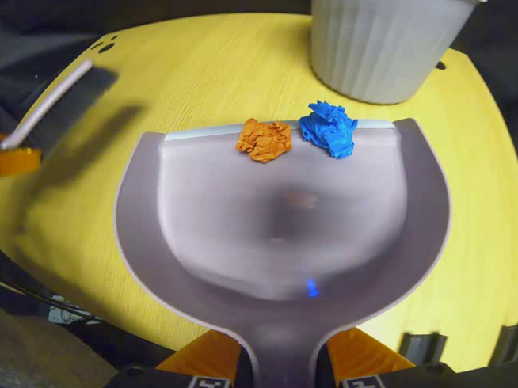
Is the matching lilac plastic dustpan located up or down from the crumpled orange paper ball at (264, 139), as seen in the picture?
Down.
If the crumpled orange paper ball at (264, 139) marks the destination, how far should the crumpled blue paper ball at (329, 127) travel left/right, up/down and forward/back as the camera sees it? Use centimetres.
Left 4.5 centimetres, down 0.8 centimetres, forward 1.0 centimetres.
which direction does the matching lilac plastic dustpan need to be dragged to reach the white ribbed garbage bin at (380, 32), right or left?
Right.
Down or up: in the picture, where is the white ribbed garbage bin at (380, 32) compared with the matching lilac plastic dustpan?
Up.
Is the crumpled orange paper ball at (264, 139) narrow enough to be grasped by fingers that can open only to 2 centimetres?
No.
